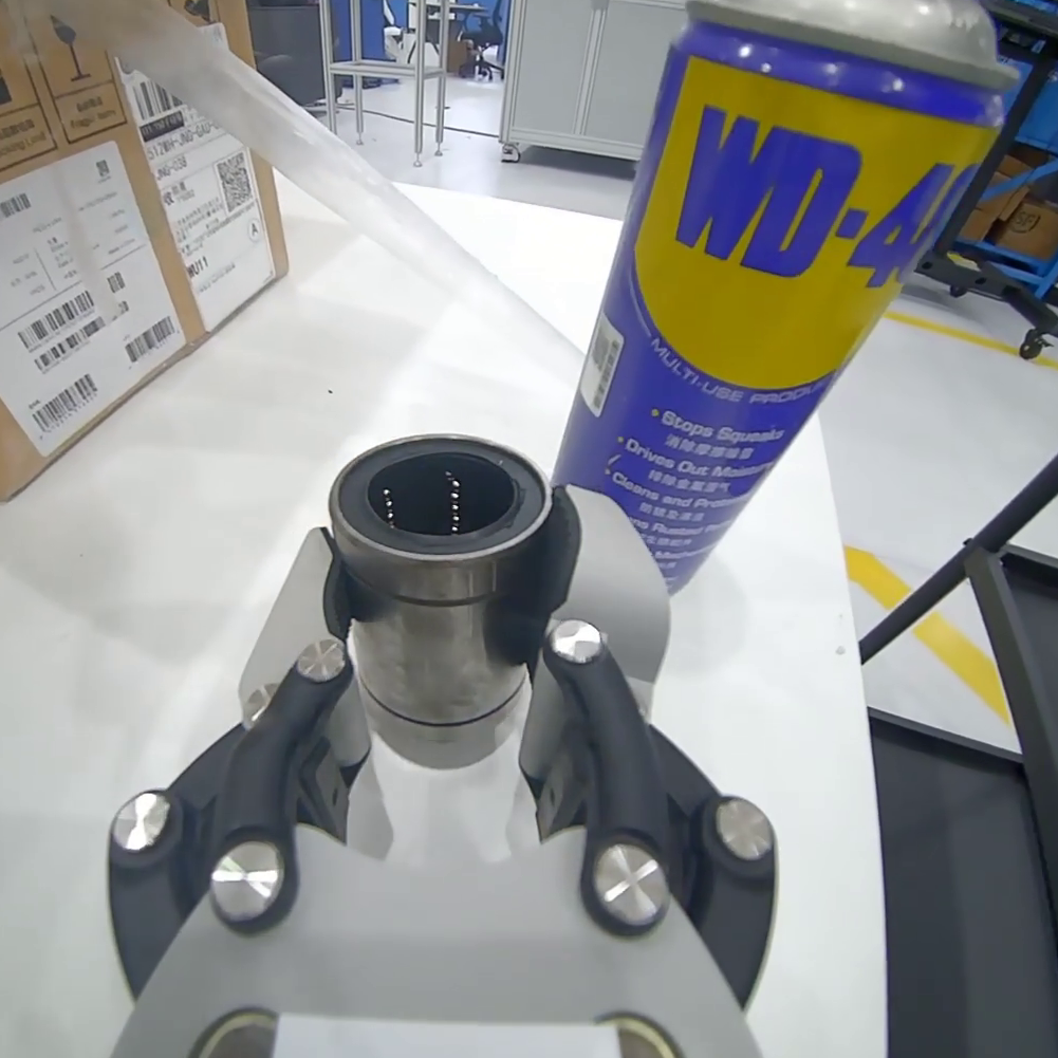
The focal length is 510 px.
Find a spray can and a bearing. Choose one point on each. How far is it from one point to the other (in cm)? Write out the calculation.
Spray can: pixel (755, 312), depth ≈ 10.2 cm
Bearing: pixel (439, 587), depth ≈ 9.7 cm
Offset in the image plane ≈ 8.8 cm
Depth offset = 10.2 - 9.7 = 0.5 cm
Distance = sqrt(offset in the image plane^2 + depth offset^2) = sqrt(8.8^2 + 0.5^2) = 8.8 cm
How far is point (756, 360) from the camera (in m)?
0.11
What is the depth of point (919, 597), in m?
0.54
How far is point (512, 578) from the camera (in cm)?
10.2
